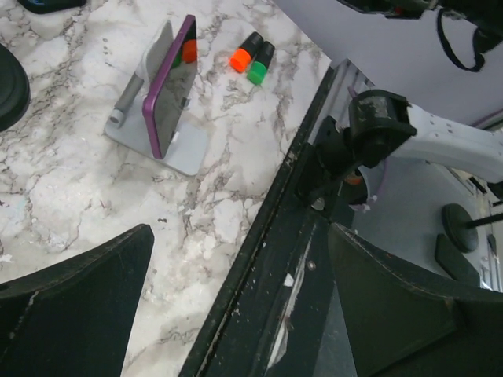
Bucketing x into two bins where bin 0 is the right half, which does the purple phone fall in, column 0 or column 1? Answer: column 1
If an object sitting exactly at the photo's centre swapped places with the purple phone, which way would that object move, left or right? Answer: left
